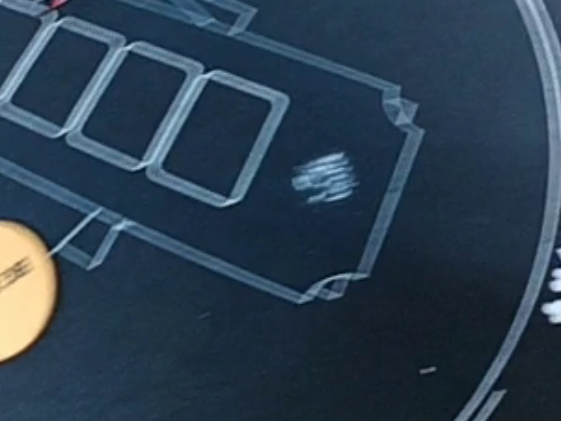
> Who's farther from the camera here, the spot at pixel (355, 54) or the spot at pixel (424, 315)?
The spot at pixel (355, 54).
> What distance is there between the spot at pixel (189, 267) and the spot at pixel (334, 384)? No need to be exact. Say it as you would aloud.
Six centimetres.
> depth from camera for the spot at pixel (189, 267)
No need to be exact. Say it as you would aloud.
Twenty-one centimetres.
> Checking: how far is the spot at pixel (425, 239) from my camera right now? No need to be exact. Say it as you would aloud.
Twenty-one centimetres.
